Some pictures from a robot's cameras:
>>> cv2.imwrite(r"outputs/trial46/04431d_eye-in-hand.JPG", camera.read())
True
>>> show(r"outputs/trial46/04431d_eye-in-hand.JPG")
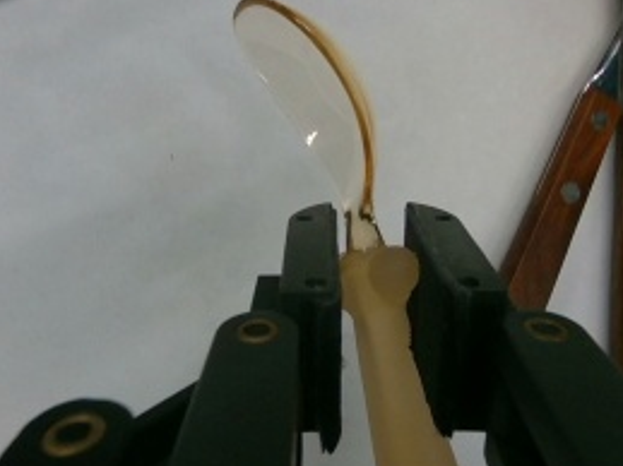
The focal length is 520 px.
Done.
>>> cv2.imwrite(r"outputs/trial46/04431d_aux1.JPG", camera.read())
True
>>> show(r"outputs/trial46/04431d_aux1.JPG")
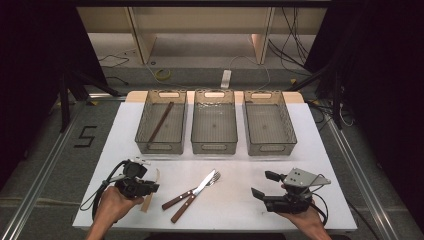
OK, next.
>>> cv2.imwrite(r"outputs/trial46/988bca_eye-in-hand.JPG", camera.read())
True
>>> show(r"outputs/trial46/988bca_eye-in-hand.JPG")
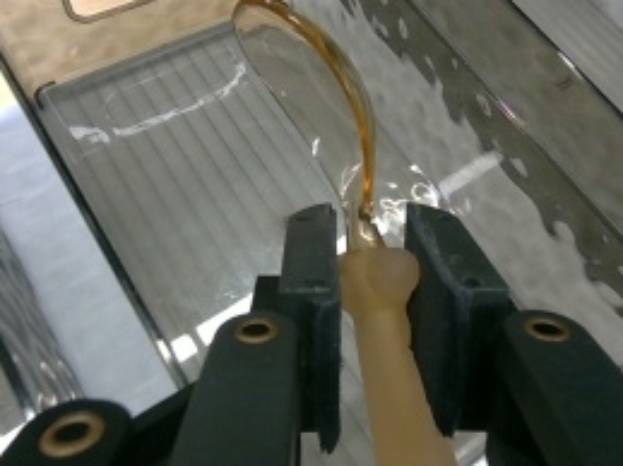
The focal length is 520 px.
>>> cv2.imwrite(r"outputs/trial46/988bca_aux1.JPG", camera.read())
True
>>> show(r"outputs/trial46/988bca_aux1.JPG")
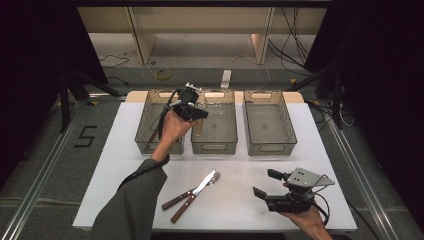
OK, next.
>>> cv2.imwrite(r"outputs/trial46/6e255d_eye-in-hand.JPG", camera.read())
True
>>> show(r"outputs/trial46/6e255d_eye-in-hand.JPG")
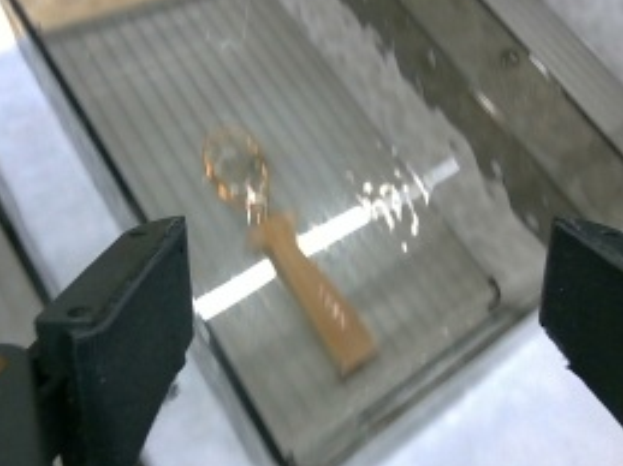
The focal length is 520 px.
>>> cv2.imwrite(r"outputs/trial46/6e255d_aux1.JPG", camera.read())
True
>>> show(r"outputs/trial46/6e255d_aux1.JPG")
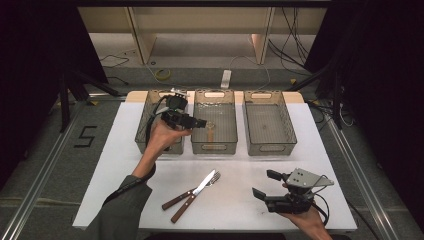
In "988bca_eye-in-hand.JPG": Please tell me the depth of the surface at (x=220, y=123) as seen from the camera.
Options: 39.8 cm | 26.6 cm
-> 26.6 cm
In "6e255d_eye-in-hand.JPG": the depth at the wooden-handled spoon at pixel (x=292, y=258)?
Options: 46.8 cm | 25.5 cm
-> 25.5 cm
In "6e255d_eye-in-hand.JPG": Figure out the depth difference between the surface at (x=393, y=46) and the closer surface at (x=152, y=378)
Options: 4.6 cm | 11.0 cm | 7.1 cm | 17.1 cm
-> 17.1 cm
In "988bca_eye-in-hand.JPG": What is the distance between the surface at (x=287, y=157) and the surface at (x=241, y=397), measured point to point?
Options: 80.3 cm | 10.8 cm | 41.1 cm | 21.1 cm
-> 21.1 cm
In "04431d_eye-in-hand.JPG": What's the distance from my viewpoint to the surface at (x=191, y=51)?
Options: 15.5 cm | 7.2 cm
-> 15.5 cm
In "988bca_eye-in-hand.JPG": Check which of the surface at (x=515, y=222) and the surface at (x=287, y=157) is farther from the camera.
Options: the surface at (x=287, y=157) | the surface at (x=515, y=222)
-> the surface at (x=287, y=157)
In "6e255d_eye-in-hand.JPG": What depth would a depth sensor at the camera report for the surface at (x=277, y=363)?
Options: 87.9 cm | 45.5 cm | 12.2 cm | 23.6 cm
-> 23.6 cm
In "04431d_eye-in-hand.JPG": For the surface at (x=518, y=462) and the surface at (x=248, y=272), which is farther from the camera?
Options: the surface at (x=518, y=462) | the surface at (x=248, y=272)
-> the surface at (x=248, y=272)
